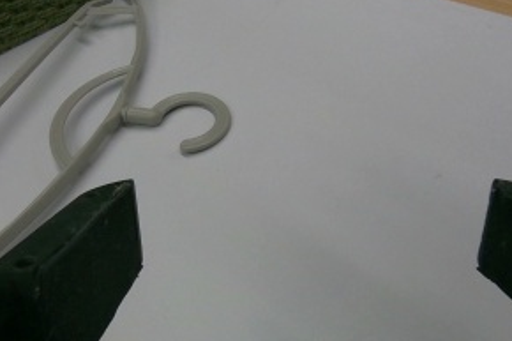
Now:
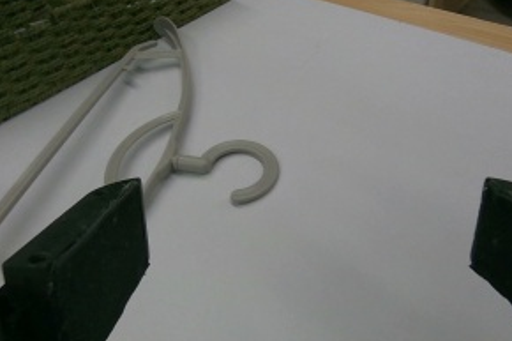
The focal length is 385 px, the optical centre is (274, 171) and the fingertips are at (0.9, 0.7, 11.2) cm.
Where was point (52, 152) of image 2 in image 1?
out of view
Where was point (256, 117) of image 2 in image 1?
[211, 70]
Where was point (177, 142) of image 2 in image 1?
[127, 95]
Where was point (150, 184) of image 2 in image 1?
[97, 137]
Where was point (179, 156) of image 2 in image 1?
[128, 108]
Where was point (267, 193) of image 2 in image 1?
[218, 142]
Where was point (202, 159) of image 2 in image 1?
[152, 111]
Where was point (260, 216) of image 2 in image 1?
[212, 168]
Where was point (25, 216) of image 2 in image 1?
out of view
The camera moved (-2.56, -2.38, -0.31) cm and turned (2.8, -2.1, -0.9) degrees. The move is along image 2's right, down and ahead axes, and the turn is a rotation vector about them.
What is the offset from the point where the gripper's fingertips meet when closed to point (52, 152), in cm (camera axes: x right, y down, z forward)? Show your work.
In image 1: out of view, so can't triangulate
Estimated depth: about 30.4 cm
Right of the camera: about -17.7 cm
Down from the camera: about -1.5 cm
From the fingertips = (right, down, depth) - fingertips = (-17.7, -1.5, 30.4) - (0.9, 0.7, 11.2) = (-18.6, -2.2, 19.2) cm
Between the fingers? no
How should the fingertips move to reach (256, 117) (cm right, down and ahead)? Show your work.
In image 1: (211, 70)
Lens distortion: small
With the camera's turn undone = (211, 70) rotated by (-2.8, 2.1, 0.9) degrees = (227, 89)
Shift in x = 227 - 256 = -29 px
Pixels from centre = 227 - 274 = -47 px
Depth = (focal length * move right - pixels from centre * move ahead) / shift = (385 * (-2.56) - (-47) * (-0.31)) / (-29) = (-985.6 - 14.57) / (-29) = -1000.17 / (-29) = 34.5 cm
Right of the camera = (x - centre x) * depth / focal length = (256 - 274) * 34.5 / 385 = -1.6 cm
Down from the camera = (y - centre y) * depth / focal length = (117 - 171) * 34.5 / 385 = -4.8 cm
From the fingertips = (right, down, depth) - fingertips = (-1.6, -4.8, 34.5) - (0.9, 0.7, 11.2) = (-2.5, -5.5, 23.3) cm
Between the fingers? no
